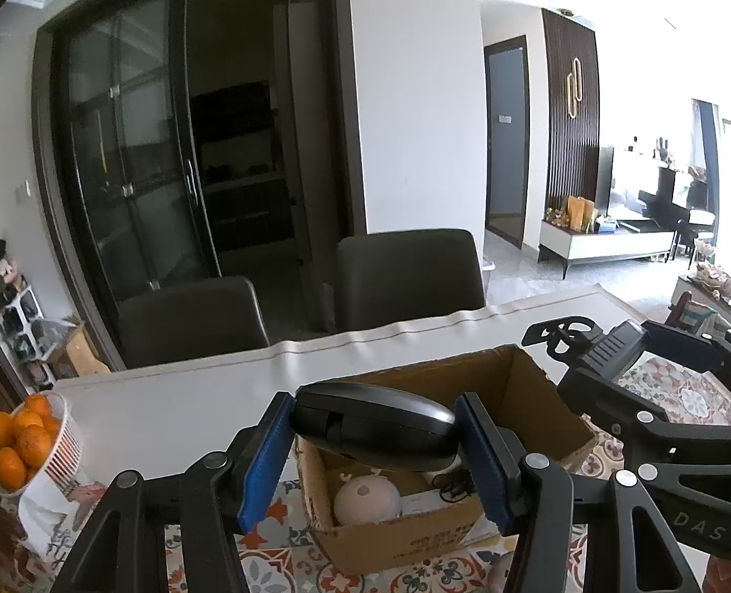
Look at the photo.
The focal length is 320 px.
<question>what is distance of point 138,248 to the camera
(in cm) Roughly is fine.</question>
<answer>132 centimetres</answer>
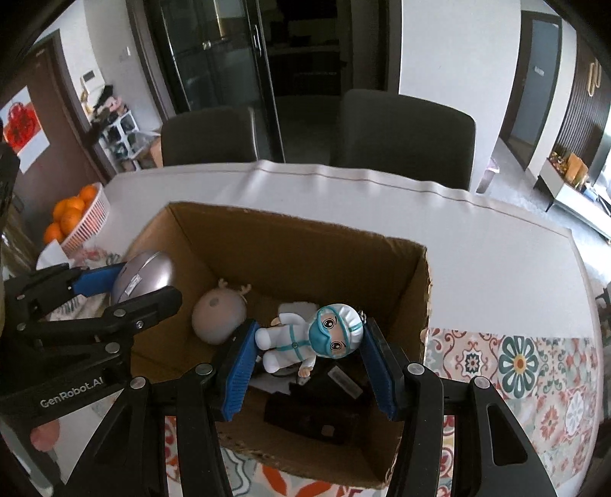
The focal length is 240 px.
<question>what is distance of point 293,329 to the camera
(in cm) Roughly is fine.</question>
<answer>11 centimetres</answer>
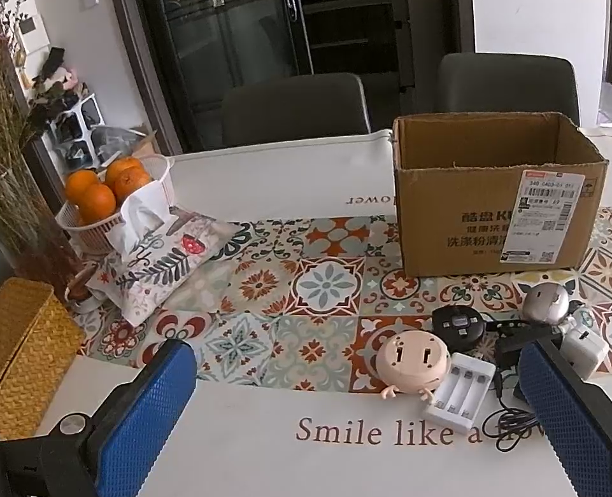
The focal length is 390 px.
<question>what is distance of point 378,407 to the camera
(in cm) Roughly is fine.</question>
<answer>36 centimetres</answer>
